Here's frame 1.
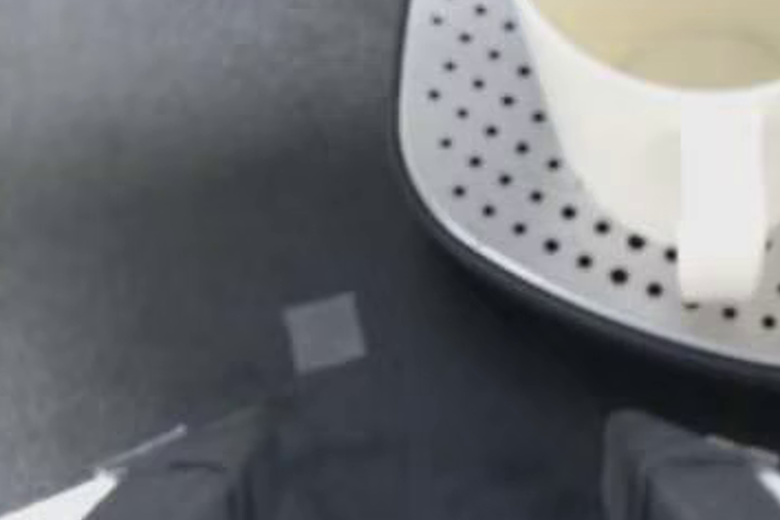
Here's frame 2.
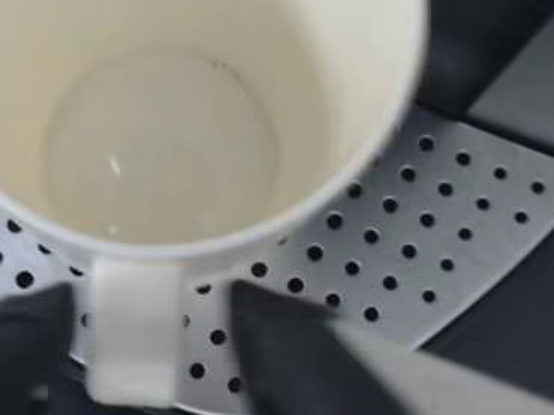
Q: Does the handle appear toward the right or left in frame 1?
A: right
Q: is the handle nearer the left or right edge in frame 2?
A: left
